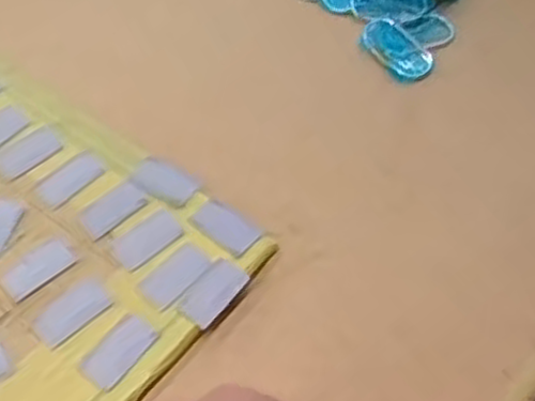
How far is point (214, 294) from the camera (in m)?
0.46
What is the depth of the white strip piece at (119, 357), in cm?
44.0
